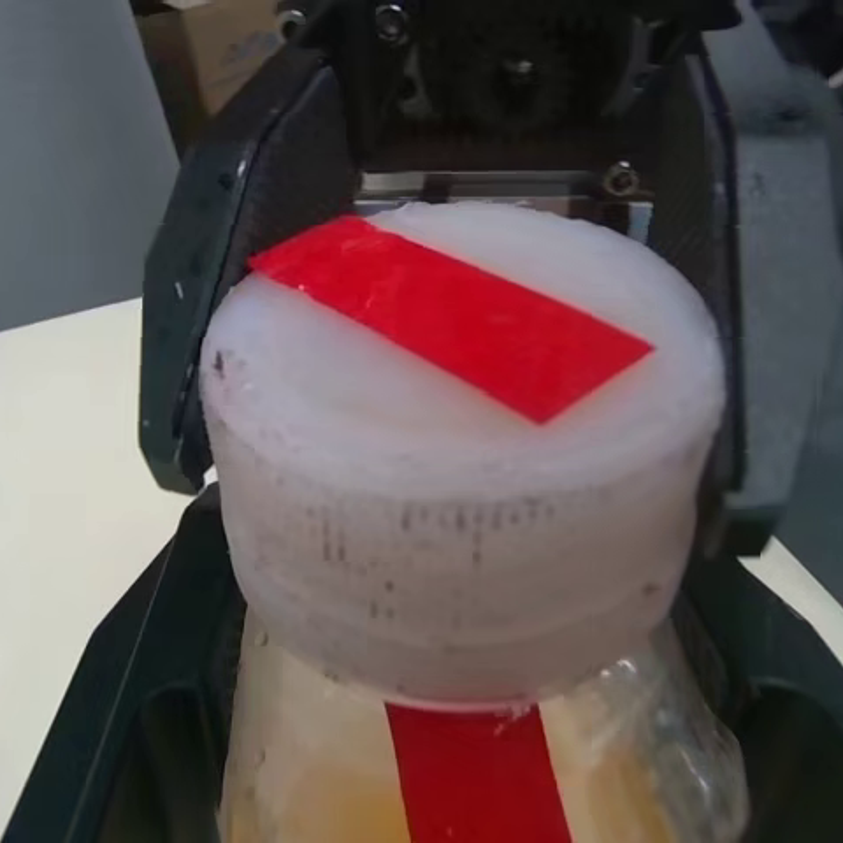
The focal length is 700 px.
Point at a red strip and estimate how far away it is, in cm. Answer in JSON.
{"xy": [529, 350], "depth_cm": 5.6}
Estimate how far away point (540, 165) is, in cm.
10.7
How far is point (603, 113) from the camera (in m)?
0.101
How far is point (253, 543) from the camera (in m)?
0.060
